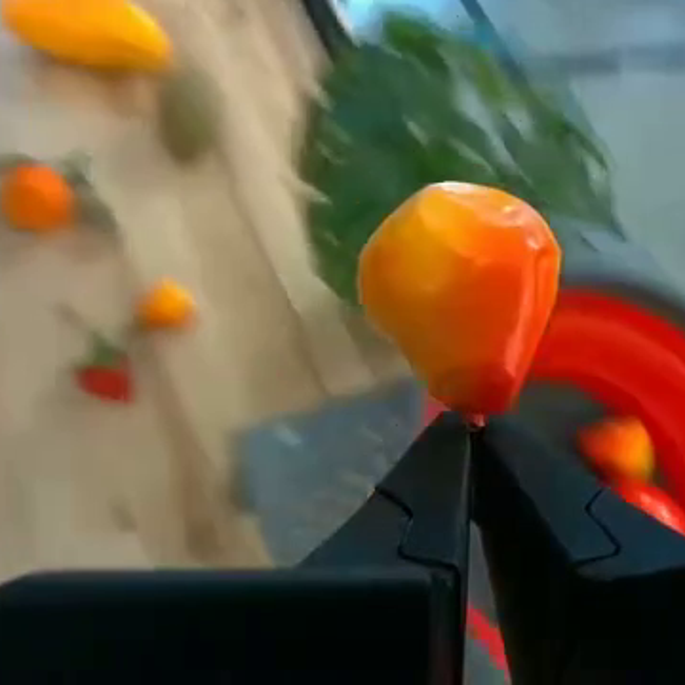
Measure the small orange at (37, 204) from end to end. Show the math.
Real span: about 4.5 cm
Edges: (37, 164), (37, 231)
Span in the image = 231 - 164 = 67 px
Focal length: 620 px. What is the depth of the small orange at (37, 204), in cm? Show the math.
Distance from the camera = focal length * real span / span in the image = 620 * 4.5 / 67 = 41.6 cm
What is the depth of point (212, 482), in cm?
39.9
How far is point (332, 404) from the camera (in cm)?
30.2
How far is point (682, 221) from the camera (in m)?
2.072
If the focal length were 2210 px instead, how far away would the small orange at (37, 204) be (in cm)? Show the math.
Distance from the camera = focal length * real span / span in the image = 2210 * 4.5 / 67 = 148.4 cm
